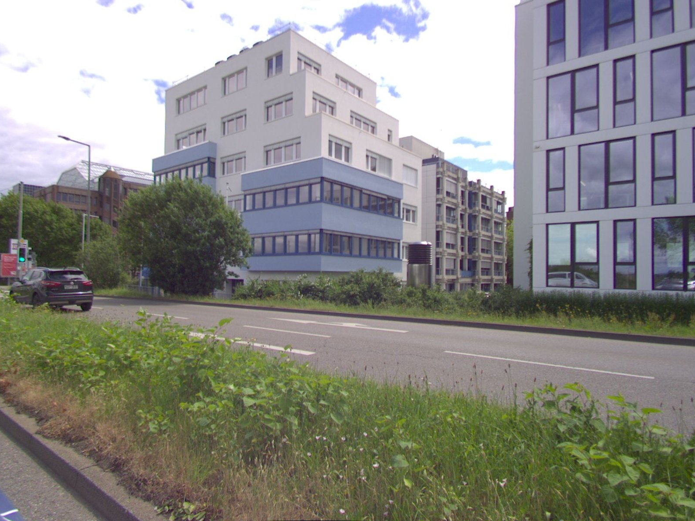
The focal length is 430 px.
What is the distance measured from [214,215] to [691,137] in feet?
68.0

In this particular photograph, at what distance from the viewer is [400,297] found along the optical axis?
20.2 meters

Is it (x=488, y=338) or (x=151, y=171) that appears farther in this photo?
(x=151, y=171)

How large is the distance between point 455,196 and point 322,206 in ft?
123

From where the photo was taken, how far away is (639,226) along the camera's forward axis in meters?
19.4

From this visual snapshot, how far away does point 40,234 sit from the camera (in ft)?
206

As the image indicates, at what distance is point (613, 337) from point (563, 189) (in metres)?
13.7

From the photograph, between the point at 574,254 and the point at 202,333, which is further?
the point at 574,254

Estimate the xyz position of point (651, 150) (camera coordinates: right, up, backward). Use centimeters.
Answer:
(1278, 453, -1924)

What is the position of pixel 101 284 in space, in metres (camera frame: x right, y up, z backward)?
(-8.41, -0.79, -14.28)

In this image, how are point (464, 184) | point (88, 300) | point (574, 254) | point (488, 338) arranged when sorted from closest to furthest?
point (488, 338) → point (88, 300) → point (574, 254) → point (464, 184)

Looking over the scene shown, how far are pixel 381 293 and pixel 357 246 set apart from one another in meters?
14.7

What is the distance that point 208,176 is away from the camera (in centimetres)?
3927

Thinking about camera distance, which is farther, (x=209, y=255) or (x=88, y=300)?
(x=209, y=255)

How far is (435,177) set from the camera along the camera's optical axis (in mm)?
59076

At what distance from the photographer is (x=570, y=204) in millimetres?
20958

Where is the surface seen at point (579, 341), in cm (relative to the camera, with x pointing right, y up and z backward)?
(461, -158, -900)

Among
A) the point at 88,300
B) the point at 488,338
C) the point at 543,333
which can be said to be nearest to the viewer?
the point at 488,338

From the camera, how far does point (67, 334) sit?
6.23 metres

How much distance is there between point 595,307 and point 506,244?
211 feet

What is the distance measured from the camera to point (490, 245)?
74.7 metres

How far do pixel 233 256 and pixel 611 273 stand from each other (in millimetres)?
17347

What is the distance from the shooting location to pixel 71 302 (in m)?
13.4
